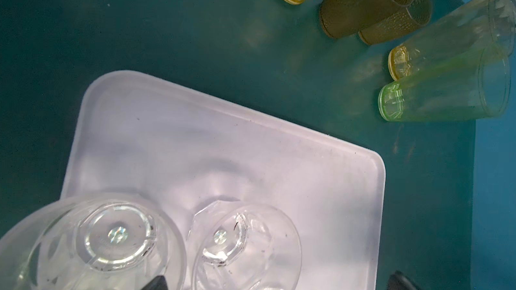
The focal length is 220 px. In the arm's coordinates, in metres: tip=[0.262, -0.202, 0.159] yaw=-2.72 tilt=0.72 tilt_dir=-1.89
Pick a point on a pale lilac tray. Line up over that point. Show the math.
Pale lilac tray: pixel (239, 153)
Where the gripper would land: (202, 218)
Offset right in the image ≈ 0.039 m
Offset up in the image ≈ 0.062 m
Image right, in the arm's axes = (cos(yaw), sin(yaw)) = (cos(-2.72), sin(-2.72)) = (-0.912, -0.409)
Image up, in the arm's axes = (-sin(yaw), cos(yaw)) = (0.409, -0.912)
Move = offset right × image right + offset up × image up = 0.039 × (-0.912, -0.409) + 0.062 × (0.409, -0.912) = (-0.010, -0.072) m
Target = tip + move = (0.262, -0.202) + (-0.010, -0.072) = (0.252, -0.274) m
Length of the move = √((-0.010)² + (-0.072)²) = 0.073 m
Lined up before the move (within 0.02 m)? 0.073 ≥ 0.02, so no
